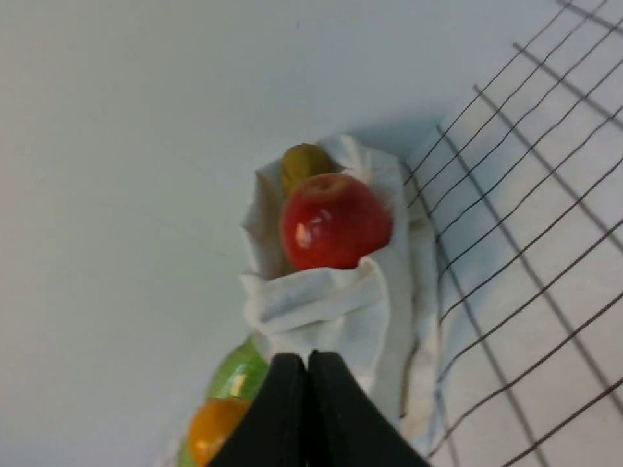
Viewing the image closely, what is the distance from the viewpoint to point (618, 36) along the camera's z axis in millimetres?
478

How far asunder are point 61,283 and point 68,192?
11.0 cm

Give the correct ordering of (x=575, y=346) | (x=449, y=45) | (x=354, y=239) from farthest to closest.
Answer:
(x=449, y=45) → (x=354, y=239) → (x=575, y=346)

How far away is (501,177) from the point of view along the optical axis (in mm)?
500

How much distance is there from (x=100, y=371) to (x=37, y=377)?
0.070 m

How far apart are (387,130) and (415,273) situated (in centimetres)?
18.8

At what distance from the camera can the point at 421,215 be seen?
0.536m

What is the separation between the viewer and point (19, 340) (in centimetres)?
62.8

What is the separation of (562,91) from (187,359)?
49.1cm

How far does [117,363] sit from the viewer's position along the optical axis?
0.686m

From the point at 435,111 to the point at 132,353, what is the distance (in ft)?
1.417

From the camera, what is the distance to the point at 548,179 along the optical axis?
17.77 inches

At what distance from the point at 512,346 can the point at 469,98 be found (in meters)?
0.279

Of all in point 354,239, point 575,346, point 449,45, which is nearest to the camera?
point 575,346

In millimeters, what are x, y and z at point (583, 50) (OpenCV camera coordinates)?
(225, -152, 507)

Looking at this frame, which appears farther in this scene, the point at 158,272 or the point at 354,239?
the point at 158,272

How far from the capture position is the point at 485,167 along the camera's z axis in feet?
1.729

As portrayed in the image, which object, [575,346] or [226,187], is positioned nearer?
[575,346]

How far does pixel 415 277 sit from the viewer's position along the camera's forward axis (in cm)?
44.8

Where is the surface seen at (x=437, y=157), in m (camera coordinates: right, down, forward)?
(0.124, -0.075, 0.592)

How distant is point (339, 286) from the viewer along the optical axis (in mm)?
433

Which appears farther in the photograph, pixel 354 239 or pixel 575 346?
pixel 354 239

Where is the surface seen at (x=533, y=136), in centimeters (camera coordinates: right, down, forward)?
(18.0, -7.9, 49.6)
